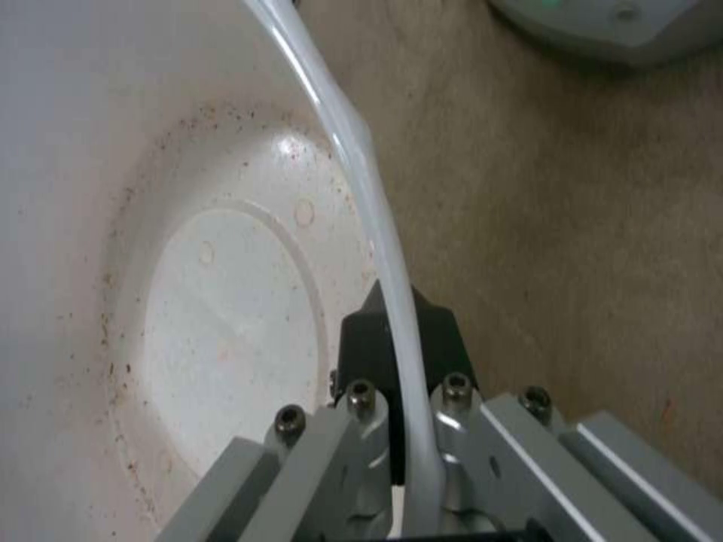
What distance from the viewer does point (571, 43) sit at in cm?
54.7

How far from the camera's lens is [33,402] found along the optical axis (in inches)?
7.36

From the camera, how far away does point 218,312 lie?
7.73 inches

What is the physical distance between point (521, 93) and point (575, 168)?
5.62 inches

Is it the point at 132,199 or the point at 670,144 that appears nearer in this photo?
the point at 132,199

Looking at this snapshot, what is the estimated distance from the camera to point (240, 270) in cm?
19.3

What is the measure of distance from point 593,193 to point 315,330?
618 mm

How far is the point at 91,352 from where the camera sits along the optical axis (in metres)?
0.20

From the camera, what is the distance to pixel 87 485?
0.19 metres

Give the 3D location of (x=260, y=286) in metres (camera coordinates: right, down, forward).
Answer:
(-0.052, 0.005, 0.191)

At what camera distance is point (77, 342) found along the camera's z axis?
19.9cm

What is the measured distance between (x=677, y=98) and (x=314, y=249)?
0.66m

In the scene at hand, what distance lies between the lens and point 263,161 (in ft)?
0.61

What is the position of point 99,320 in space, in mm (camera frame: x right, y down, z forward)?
(-146, 19, 204)

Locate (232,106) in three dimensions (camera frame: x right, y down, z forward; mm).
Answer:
(-63, -62, 180)

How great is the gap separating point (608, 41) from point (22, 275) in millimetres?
637

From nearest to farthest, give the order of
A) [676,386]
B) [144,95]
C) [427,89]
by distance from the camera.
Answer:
[144,95] < [676,386] < [427,89]

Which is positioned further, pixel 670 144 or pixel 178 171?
pixel 670 144

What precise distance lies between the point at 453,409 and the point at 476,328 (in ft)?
2.21

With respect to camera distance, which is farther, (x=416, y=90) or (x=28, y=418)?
(x=416, y=90)

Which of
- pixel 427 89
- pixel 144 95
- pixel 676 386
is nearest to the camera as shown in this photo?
pixel 144 95

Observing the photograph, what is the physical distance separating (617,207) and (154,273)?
675 millimetres

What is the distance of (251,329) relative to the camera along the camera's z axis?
19.2 cm
